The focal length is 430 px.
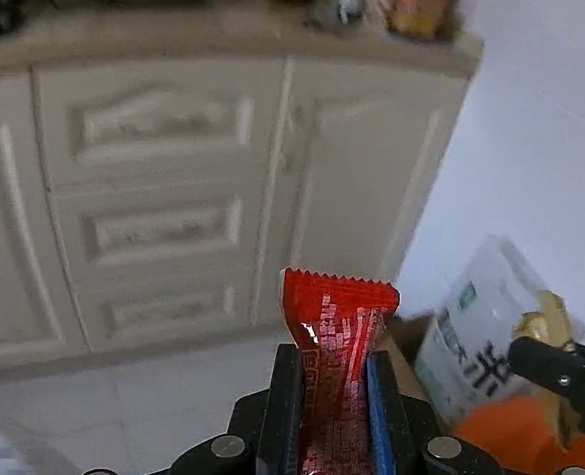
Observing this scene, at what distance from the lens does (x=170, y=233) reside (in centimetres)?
87.4

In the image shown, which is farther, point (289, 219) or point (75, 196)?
point (289, 219)

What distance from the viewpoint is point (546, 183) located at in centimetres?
73.0

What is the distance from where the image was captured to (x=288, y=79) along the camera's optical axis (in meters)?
0.75

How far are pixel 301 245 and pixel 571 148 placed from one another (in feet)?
2.02

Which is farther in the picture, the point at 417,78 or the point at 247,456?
the point at 417,78

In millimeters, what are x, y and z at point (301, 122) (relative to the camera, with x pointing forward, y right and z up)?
(817, 15, 213)

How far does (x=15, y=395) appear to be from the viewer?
881 mm

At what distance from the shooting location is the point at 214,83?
27.66 inches

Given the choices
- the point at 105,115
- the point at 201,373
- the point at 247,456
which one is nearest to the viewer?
the point at 247,456

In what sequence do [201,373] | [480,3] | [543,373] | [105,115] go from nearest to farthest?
[543,373] < [105,115] < [480,3] < [201,373]

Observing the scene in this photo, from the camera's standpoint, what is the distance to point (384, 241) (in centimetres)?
113.3

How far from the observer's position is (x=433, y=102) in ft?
2.92

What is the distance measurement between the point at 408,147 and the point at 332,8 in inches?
14.10

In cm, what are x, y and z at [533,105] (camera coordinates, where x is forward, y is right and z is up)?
(73.6, 44.4, 25.6)

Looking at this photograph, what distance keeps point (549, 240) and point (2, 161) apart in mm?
968

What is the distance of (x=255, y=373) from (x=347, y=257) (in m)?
0.37

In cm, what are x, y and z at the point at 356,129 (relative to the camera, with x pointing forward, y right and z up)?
(87.1, 12.4, 21.3)

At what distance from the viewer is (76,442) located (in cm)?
83.6

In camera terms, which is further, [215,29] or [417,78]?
[417,78]

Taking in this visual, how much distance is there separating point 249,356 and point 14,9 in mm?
940

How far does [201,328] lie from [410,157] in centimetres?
64.3

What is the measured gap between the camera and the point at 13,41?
1.719ft
